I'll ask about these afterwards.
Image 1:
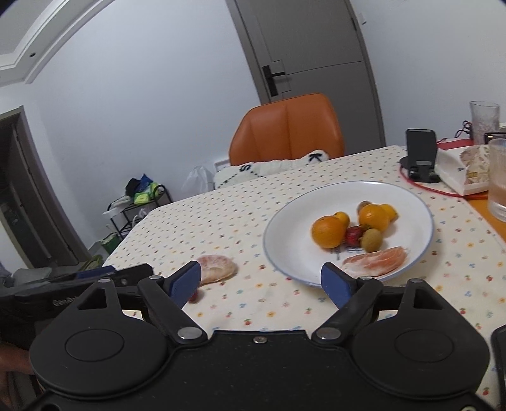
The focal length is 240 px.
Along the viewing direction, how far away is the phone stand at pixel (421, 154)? 35.4 cm.
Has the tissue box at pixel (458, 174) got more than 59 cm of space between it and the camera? No.
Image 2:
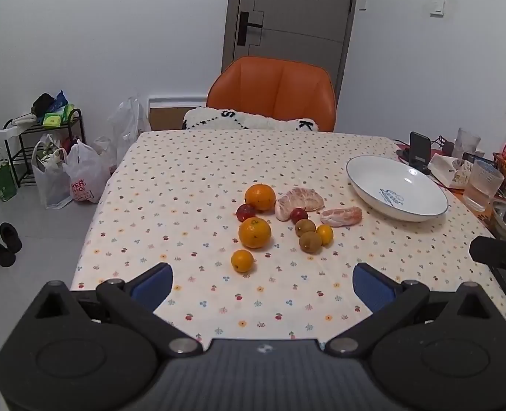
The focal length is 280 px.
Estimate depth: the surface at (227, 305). 26.4 cm.
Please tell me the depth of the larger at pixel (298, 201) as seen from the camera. 40.6 cm.
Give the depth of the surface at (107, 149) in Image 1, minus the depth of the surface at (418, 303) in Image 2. 175.5 cm.
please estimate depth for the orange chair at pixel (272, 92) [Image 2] 97.1 cm.
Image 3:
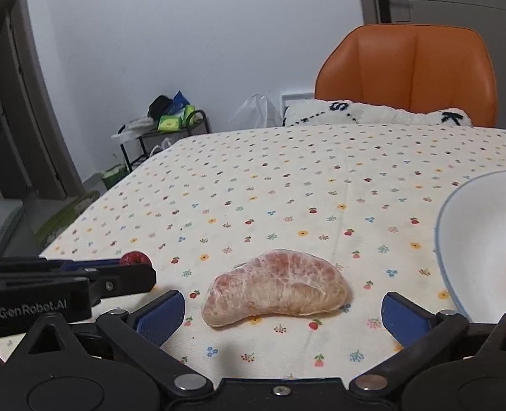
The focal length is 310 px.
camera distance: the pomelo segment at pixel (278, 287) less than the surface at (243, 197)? Yes.
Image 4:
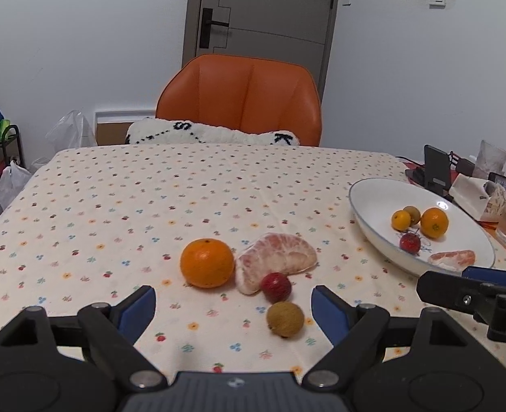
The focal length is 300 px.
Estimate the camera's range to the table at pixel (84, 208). 31.1 cm.
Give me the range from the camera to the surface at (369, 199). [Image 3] 26.1 cm.
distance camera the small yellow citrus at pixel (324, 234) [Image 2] 34.5 cm.
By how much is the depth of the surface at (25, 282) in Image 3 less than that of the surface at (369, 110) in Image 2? 145.0 cm.
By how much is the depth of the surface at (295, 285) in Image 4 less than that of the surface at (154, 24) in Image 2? 112.4 cm.
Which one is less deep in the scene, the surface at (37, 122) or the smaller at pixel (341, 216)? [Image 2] The smaller at pixel (341, 216).
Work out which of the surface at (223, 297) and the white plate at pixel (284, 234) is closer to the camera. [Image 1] The surface at (223, 297).
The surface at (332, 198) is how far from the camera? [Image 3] 27.6 cm.
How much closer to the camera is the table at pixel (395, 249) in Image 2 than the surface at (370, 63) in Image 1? 100.3 cm.
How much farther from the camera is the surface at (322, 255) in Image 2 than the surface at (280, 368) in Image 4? 15.4 cm.
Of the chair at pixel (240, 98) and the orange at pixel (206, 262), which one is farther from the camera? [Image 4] The chair.
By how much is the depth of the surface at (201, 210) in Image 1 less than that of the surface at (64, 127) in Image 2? 89.4 cm.
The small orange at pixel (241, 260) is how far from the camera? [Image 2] 29.5 cm.
